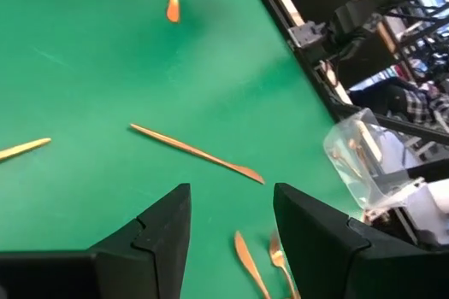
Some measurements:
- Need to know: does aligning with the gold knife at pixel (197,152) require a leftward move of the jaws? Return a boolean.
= True
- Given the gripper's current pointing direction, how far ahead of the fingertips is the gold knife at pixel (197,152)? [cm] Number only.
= 23.9
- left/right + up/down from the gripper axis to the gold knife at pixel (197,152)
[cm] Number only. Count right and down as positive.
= [-2.4, 7.2]
